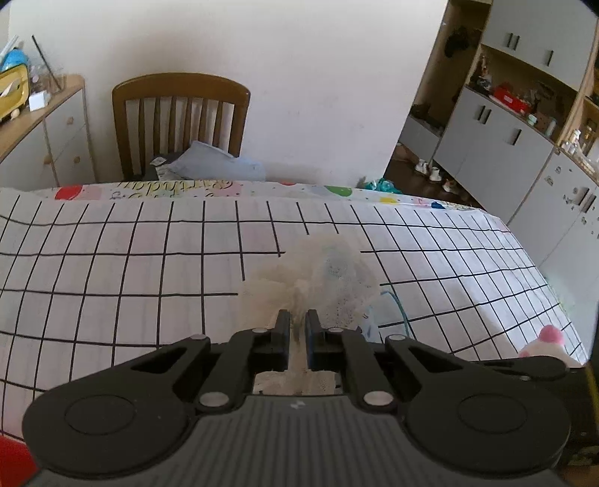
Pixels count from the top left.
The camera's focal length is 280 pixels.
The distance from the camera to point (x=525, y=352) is 0.198m.
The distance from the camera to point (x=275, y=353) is 0.089m.
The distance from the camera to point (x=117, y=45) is 0.565m.
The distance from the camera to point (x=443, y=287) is 0.306m.
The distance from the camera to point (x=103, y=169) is 0.851m.
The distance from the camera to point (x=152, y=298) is 0.218m.
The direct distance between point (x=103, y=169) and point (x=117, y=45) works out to 0.473m.
